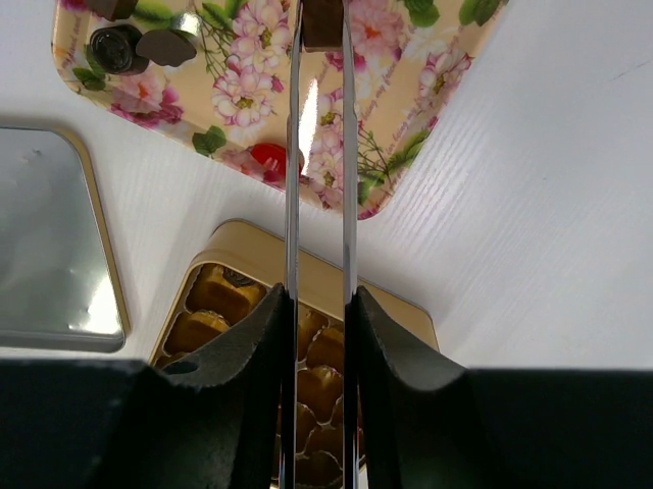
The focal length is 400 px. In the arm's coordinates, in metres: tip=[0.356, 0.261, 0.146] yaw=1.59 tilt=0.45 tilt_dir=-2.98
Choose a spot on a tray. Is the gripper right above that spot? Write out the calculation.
Tray: at (220, 104)
Going straight down, the gripper lands at: (336, 195)
Offset right in the picture ~ -0.072 m
Offset up in the picture ~ 0.054 m
Picture right, in the arm's axes = (cos(yaw), sin(yaw)) = (cos(1.59), sin(1.59)) = (-0.019, 1.000)
Picture up, in the arm's axes = (-sin(yaw), cos(yaw)) = (-1.000, -0.019)
Move = offset right * picture right + offset up * picture up = -0.072 * (-0.019, 1.000) + 0.054 * (-1.000, -0.019) = (-0.053, -0.073) m
New position = tip + move = (0.356, 0.261) + (-0.053, -0.073) = (0.303, 0.188) m
Length of the move = sqrt((-0.053)**2 + (-0.073)**2) = 0.090 m
Lined up (within 0.02 m)? 0.090 >= 0.02, so no
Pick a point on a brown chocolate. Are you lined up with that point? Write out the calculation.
Brown chocolate: at (322, 15)
Going straight down, the gripper lands at: (336, 195)
Offset right in the picture ~ -0.002 m
Offset up in the picture ~ 0.093 m
Picture right, in the arm's axes = (cos(yaw), sin(yaw)) = (cos(1.59), sin(1.59)) = (-0.019, 1.000)
Picture up, in the arm's axes = (-sin(yaw), cos(yaw)) = (-1.000, -0.019)
Move = offset right * picture right + offset up * picture up = -0.002 * (-0.019, 1.000) + 0.093 * (-1.000, -0.019) = (-0.093, -0.004) m
New position = tip + move = (0.356, 0.261) + (-0.093, -0.004) = (0.263, 0.257) m
Length of the move = sqrt((-0.093)**2 + (-0.004)**2) = 0.093 m
Lined up (within 0.02 m)? 0.093 >= 0.02, so no
